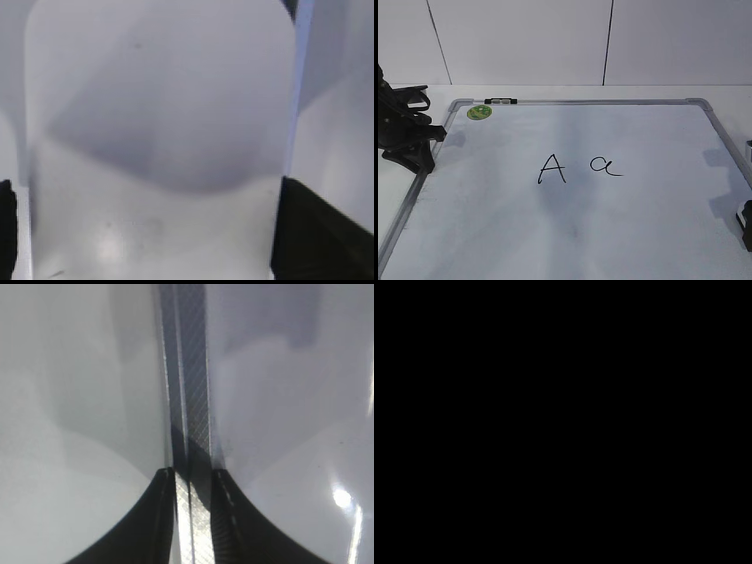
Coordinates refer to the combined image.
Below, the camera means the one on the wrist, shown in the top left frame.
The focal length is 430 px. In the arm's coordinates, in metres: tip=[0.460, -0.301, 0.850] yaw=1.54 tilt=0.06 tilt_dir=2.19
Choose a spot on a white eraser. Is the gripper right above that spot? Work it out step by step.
White eraser: pixel (157, 96)
Spot straight below the gripper: (142, 205)
Offset right in the image: about 0.003 m
Offset up in the image: about 0.035 m
Image right, in the arm's axes = (cos(yaw), sin(yaw)) = (cos(1.54), sin(1.54)) = (0.031, 1.000)
Image up, in the arm's axes = (-sin(yaw), cos(yaw)) = (-1.000, 0.031)
Move = offset right * image right + offset up * image up = 0.003 * (0.031, 1.000) + 0.035 * (-1.000, 0.031) = (-0.035, 0.004) m
New position = tip + move = (0.460, -0.301) + (-0.035, 0.004) = (0.425, -0.297) m
Length of the move = sqrt((-0.035)^2 + 0.004^2) = 0.035 m
Lined up (within 0.02 m)? 0.035 >= 0.02, so no
